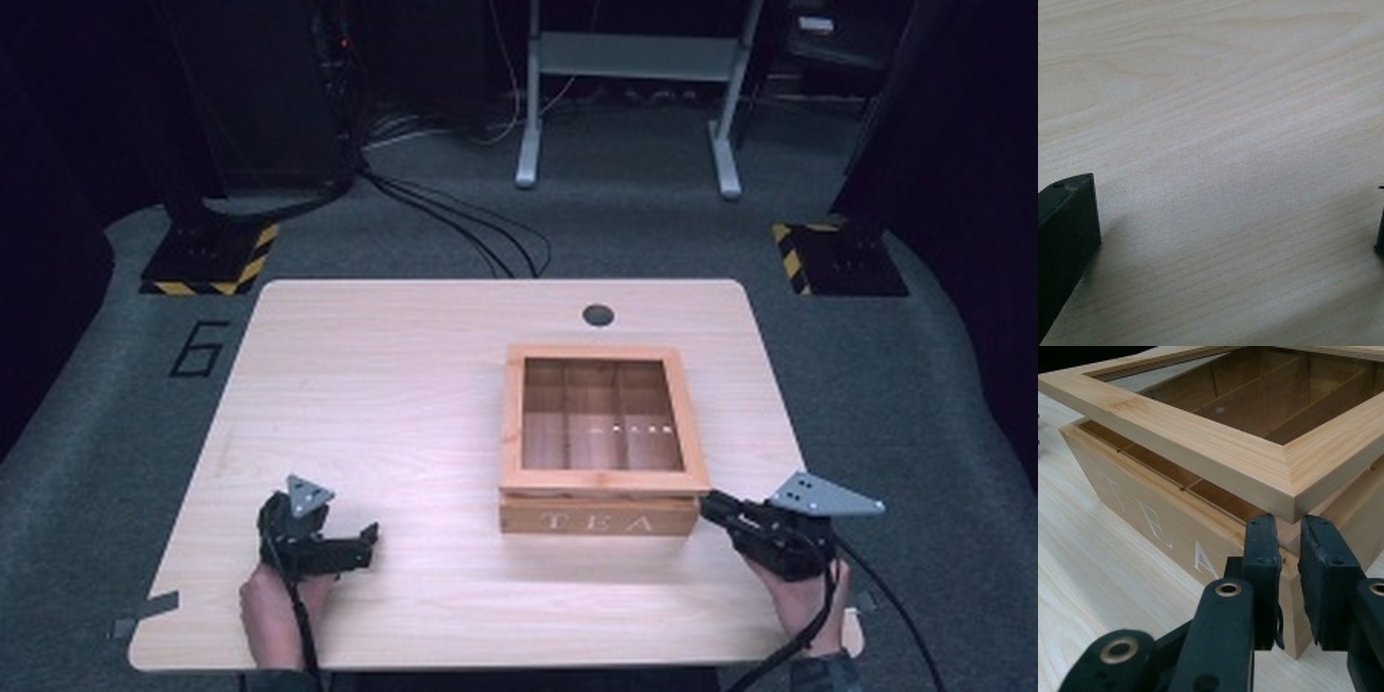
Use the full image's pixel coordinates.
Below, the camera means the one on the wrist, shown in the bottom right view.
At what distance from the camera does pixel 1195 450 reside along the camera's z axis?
0.118 metres

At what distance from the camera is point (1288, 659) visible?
0.544 feet

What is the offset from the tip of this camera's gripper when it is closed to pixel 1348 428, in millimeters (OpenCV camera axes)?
(30, -46, 12)

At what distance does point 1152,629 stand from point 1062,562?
0.342ft

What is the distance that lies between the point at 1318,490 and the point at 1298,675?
11.4 cm

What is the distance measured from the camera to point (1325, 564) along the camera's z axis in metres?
0.071

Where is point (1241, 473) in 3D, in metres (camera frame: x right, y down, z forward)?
(0.010, -0.014, 0.098)

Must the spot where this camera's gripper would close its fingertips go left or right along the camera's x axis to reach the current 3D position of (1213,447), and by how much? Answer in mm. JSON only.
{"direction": "left", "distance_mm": 25}

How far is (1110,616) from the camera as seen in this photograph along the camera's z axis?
8.43 inches

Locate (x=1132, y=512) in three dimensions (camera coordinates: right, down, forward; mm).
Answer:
(-57, -5, 245)

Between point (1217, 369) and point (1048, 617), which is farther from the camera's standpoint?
point (1217, 369)

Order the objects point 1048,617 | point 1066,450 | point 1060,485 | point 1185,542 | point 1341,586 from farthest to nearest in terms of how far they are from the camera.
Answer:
point 1066,450
point 1060,485
point 1048,617
point 1185,542
point 1341,586

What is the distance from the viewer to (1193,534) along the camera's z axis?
170 mm

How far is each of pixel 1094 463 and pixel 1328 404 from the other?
0.181 metres

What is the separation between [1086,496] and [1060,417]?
0.228 m

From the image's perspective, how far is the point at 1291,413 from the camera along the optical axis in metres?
0.308

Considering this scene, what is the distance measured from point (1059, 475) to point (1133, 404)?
0.219m

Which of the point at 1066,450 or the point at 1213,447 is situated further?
the point at 1066,450

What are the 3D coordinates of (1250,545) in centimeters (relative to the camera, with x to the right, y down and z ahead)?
(1.1, 0.7, 8.2)

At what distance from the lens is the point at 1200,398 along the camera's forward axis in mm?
304

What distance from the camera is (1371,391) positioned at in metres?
0.252

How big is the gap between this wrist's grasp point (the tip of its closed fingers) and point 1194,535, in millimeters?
69

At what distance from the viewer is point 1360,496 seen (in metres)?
0.135

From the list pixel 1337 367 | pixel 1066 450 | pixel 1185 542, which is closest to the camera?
pixel 1185 542

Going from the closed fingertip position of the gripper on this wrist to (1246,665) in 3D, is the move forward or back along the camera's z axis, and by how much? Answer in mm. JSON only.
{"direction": "back", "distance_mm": 60}

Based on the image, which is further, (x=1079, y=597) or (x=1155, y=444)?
(x=1079, y=597)
